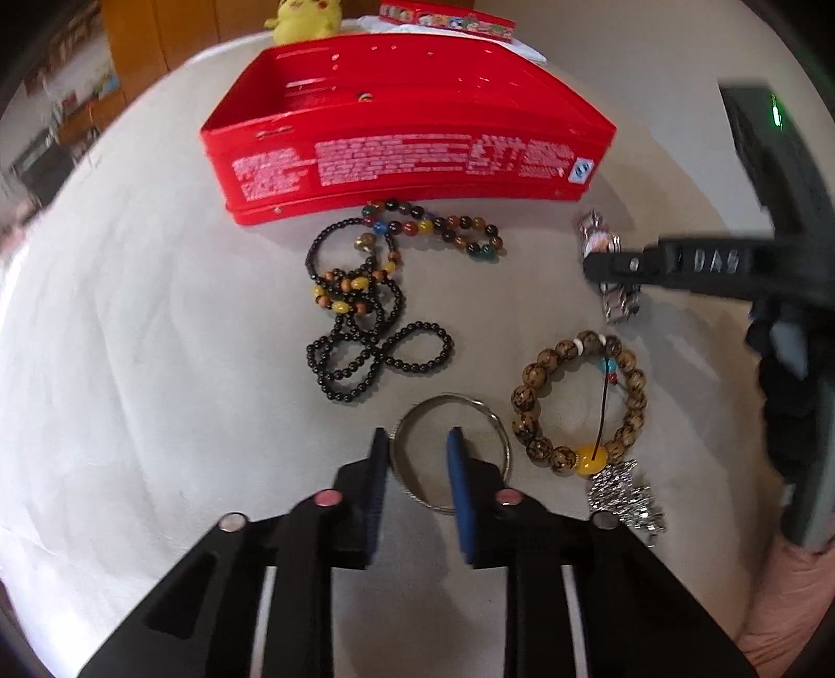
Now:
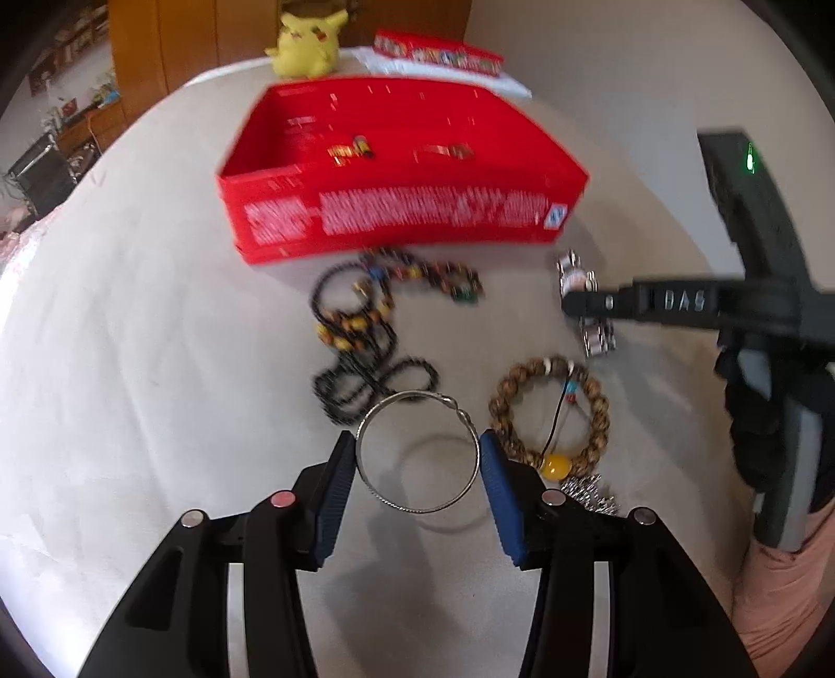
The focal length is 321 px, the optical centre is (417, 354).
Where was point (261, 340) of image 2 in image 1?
[251, 306]
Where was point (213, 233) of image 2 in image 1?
[205, 198]
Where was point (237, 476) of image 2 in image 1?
[223, 462]
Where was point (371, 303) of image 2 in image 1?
[375, 259]
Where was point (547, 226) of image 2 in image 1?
[572, 180]
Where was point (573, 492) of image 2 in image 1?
[605, 481]
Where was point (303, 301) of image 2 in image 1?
[298, 261]
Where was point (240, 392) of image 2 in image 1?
[227, 366]
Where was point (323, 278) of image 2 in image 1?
[321, 235]
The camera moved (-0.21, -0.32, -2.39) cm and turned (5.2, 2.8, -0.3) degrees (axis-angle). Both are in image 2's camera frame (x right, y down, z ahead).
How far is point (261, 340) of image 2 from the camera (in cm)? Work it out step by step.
Same point in image 1: (251, 306)
Lens distortion: too large to triangulate
Depth by eye ≈ 16.3 cm
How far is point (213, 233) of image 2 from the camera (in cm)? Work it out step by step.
Same point in image 1: (205, 198)
Lens distortion: too large to triangulate
Depth by eye ≈ 19.6 cm
